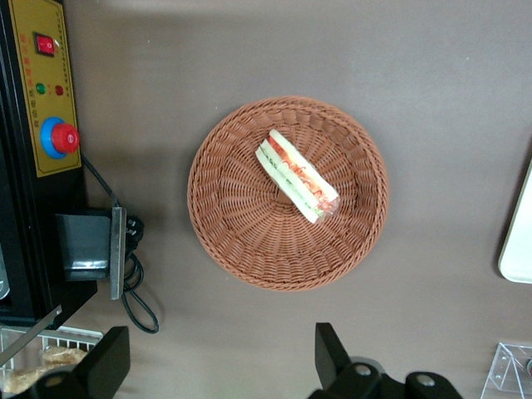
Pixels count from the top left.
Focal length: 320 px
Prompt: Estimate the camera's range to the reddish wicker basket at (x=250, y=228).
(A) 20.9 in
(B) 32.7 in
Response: (A) 20.9 in

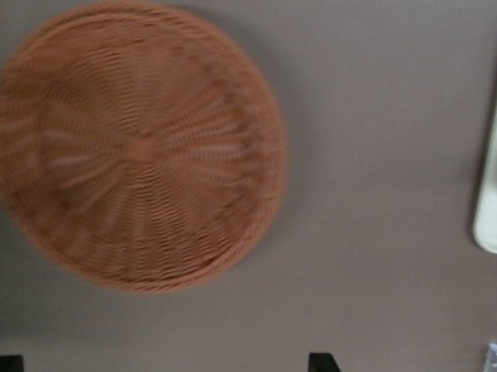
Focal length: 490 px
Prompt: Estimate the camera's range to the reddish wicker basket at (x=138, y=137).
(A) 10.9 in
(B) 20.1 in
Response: (B) 20.1 in

